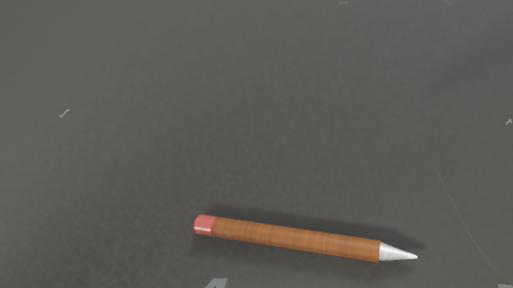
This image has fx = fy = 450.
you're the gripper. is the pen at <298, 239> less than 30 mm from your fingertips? nope
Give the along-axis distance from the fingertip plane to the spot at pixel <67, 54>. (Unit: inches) Looking down the gripper's axis, the fingertips are behind the spot at pixel <67, 54> by 5.1 in.
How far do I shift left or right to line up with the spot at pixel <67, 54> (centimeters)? The horizontal offset in the image from the tool tip to the spot at pixel <67, 54> is 15.5 cm left.
